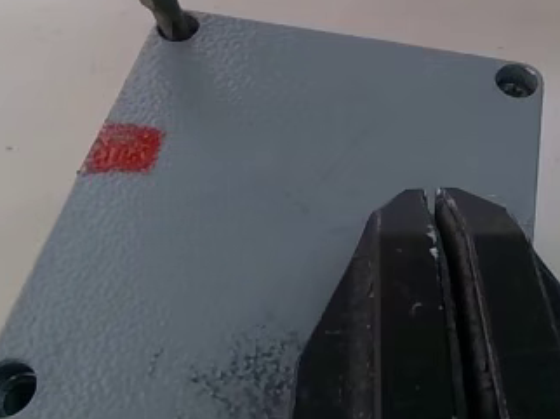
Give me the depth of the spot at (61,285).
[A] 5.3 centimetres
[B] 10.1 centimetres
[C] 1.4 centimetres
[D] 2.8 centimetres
B
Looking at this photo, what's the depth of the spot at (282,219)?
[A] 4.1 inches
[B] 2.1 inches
A
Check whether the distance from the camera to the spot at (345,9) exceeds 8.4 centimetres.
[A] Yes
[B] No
A
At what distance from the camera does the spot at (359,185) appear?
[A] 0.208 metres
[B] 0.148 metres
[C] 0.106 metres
C
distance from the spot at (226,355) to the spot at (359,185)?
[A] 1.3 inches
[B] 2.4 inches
A
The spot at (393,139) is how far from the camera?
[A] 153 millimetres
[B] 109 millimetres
B
